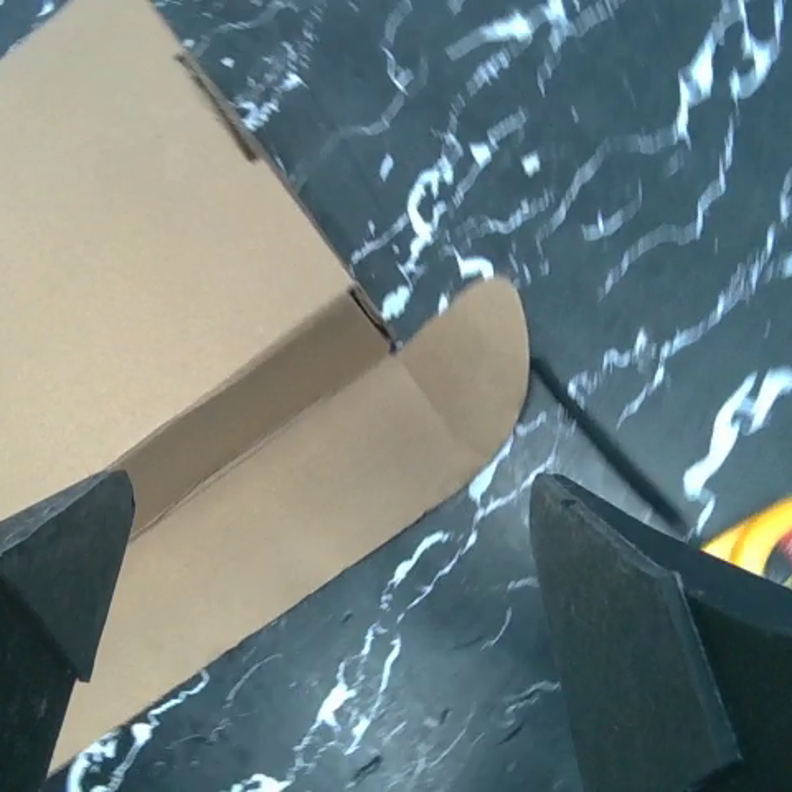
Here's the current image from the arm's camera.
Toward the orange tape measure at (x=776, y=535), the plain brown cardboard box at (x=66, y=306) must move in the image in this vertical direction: down.
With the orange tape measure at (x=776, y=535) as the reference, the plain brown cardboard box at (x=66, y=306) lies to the left in the picture.
